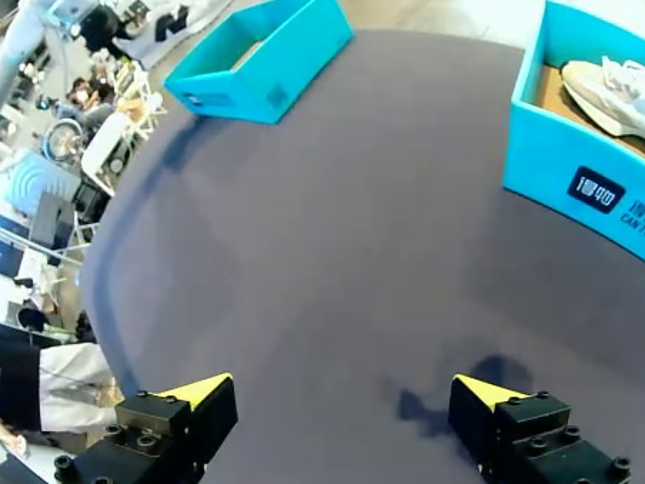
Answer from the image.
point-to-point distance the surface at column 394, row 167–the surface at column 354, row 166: 2.3 inches
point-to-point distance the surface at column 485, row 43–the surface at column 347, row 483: 29.0 inches
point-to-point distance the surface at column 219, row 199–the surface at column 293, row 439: 16.3 inches
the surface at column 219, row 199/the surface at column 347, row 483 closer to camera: The surface at column 347, row 483
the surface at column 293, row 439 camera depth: 12.3 inches
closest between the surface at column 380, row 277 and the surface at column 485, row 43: The surface at column 380, row 277
